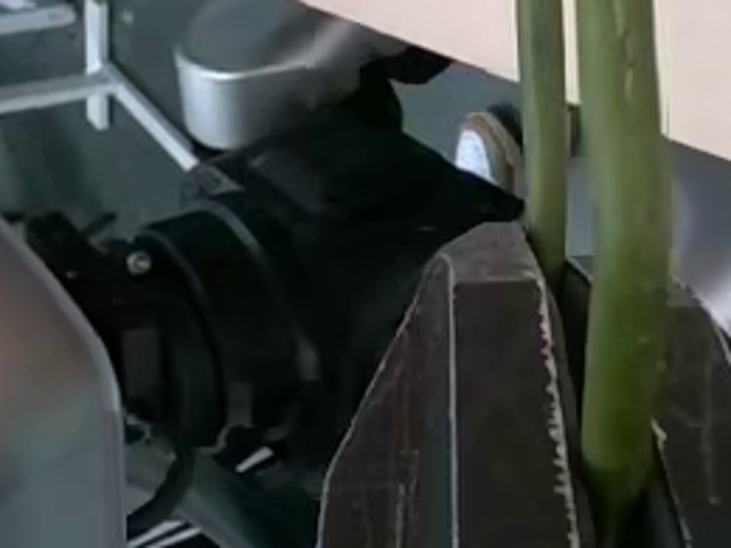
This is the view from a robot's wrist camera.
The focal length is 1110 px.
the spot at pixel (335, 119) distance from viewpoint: 45.5 cm.
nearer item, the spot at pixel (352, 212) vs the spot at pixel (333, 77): The spot at pixel (352, 212).
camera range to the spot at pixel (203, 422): 37.4 cm.
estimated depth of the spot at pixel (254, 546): 37.9 cm.
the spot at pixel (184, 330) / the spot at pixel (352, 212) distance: 7.2 cm.
